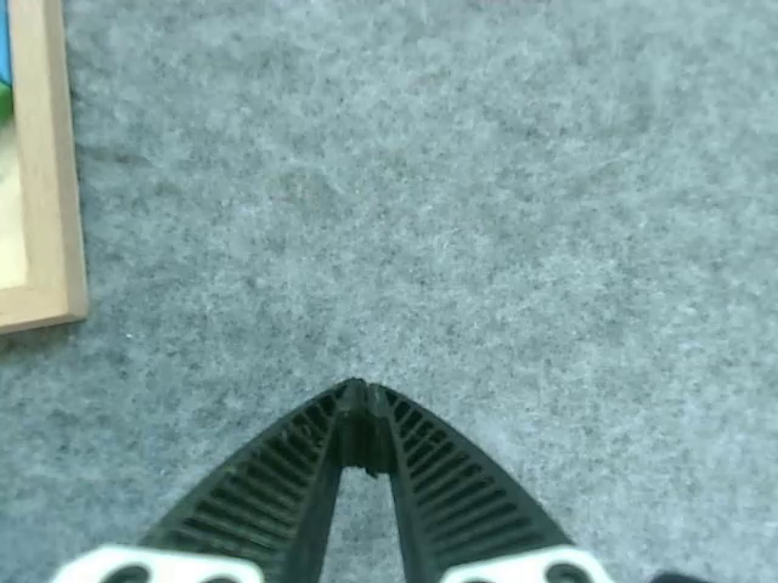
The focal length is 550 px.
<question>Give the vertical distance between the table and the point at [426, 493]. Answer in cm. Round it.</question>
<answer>~4 centimetres.</answer>
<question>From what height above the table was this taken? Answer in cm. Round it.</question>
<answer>~14 centimetres.</answer>
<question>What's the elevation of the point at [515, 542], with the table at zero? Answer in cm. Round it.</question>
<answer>~5 centimetres.</answer>
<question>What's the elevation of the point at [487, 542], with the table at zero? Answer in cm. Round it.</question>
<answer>~5 centimetres.</answer>
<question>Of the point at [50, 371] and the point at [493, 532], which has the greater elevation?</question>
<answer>The point at [493, 532].</answer>
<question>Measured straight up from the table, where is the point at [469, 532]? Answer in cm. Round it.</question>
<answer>~5 centimetres.</answer>
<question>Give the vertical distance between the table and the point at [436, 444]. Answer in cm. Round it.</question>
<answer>~3 centimetres.</answer>
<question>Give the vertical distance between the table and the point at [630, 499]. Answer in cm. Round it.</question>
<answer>~0 centimetres.</answer>
